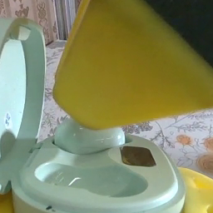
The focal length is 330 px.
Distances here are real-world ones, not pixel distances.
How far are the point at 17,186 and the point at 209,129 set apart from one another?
424mm

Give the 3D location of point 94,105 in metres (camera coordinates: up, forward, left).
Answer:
(0.000, 0.074, 0.003)

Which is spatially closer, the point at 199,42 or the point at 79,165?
the point at 199,42

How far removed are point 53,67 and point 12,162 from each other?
0.613 metres

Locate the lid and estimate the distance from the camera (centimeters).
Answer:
(4, 105), 8.5 centimeters

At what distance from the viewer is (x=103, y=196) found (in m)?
0.064

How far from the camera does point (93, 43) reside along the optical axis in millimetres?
61

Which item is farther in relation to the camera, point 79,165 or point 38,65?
point 38,65

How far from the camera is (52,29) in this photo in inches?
33.13

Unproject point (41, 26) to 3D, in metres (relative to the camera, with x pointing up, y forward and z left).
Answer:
(0.203, 0.797, 0.163)

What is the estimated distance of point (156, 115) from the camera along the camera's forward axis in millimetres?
68

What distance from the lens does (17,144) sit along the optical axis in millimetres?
94

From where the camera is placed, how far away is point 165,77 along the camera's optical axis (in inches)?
2.38

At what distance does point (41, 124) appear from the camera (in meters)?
0.491

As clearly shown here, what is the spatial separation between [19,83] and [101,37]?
0.043 metres

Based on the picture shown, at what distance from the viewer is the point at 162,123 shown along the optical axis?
0.479 metres

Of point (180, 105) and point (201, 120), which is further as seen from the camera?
point (201, 120)
